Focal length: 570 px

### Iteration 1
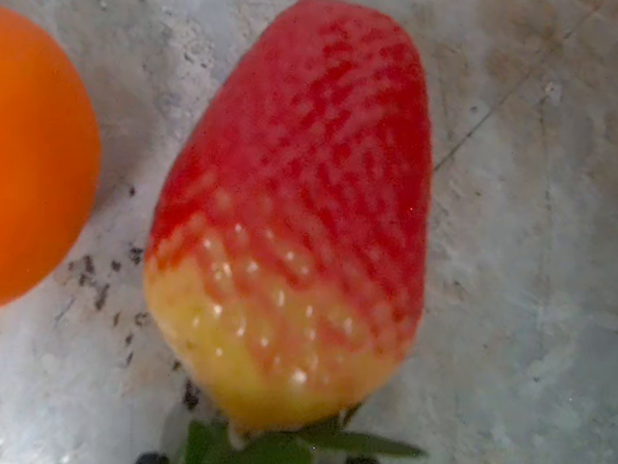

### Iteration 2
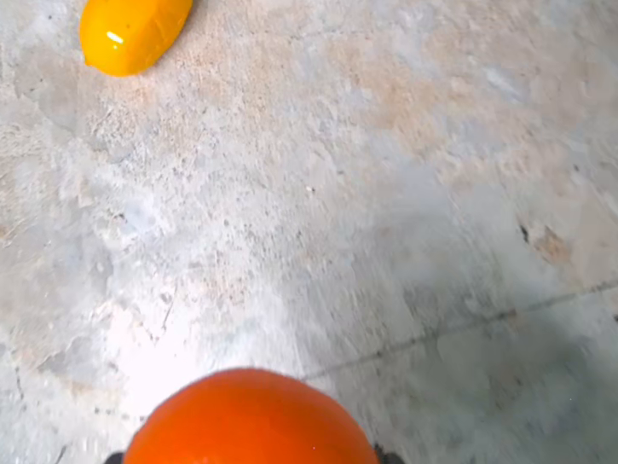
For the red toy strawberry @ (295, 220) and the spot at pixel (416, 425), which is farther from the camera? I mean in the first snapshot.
the spot at pixel (416, 425)
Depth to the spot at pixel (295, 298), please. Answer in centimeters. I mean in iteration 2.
16.2 cm
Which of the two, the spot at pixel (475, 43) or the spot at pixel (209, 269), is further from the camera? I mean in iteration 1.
the spot at pixel (475, 43)
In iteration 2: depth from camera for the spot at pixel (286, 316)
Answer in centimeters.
16.2 cm
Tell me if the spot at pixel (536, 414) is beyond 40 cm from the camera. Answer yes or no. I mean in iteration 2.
no
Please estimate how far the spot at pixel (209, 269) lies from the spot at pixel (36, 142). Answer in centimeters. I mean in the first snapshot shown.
3.0 cm
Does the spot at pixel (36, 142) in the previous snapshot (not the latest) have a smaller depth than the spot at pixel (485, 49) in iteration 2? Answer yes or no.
yes
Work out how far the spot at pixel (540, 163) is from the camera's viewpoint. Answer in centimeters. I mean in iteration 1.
11.1 cm
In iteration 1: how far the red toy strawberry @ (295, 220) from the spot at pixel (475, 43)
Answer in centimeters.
5.8 cm
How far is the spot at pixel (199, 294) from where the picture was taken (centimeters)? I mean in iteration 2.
16.6 cm
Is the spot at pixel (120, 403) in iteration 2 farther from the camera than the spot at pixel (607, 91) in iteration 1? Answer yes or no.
yes
